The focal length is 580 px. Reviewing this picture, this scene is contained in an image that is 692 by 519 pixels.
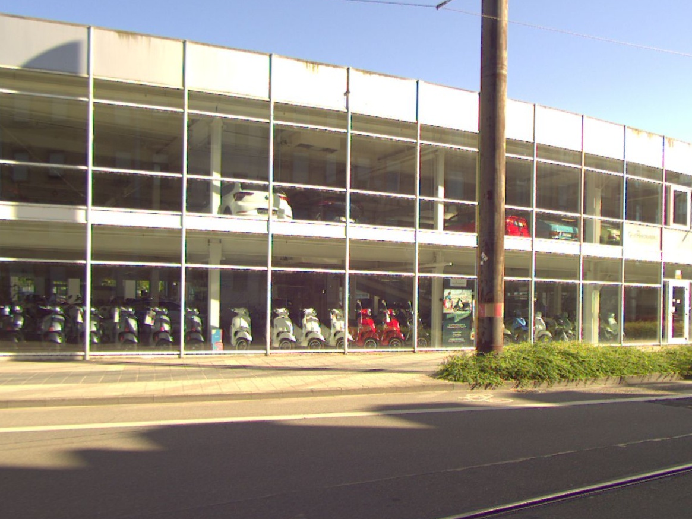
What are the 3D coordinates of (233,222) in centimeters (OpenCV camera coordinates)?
(-269, -82, 1390)

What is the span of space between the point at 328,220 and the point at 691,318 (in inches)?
680

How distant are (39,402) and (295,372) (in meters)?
4.20

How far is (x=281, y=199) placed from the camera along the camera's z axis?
15338mm

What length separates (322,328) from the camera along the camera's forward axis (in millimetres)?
16243

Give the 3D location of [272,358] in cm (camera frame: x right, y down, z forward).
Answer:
(-158, 205, 1244)

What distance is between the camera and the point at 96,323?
12796 mm

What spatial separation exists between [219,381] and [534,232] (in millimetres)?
11555

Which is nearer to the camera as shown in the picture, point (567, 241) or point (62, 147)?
point (567, 241)

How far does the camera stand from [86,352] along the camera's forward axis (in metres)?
12.6

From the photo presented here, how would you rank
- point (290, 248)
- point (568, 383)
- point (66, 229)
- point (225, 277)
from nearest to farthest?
point (568, 383) → point (66, 229) → point (290, 248) → point (225, 277)

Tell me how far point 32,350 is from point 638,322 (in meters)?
23.9

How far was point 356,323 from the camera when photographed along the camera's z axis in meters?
15.8

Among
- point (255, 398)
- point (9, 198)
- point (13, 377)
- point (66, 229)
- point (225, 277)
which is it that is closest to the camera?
point (255, 398)

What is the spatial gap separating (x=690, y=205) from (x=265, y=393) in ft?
63.1

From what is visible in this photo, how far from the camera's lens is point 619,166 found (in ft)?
64.5

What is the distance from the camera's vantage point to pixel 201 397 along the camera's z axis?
863 centimetres

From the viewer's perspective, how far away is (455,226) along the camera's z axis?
19.4m

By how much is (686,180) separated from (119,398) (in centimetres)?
2327

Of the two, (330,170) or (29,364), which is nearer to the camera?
(29,364)

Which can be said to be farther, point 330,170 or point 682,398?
point 330,170

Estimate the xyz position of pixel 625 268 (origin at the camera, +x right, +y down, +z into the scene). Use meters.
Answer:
(10.14, 0.33, 21.53)

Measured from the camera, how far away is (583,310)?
20383 mm
